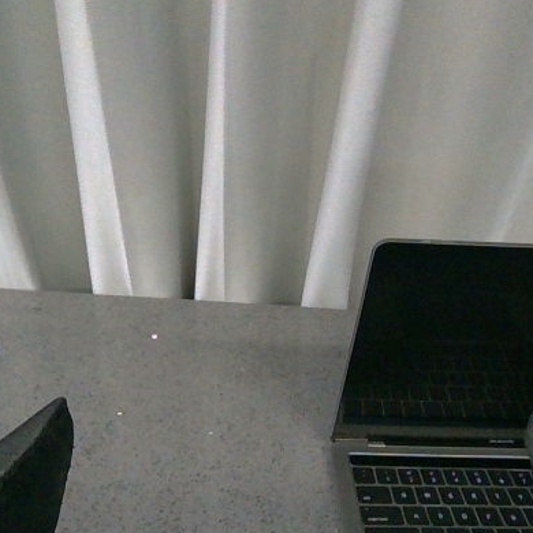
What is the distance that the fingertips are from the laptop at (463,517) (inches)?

14.9

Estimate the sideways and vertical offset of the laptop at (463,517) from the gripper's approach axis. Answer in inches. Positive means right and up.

[6.3, -11.0]

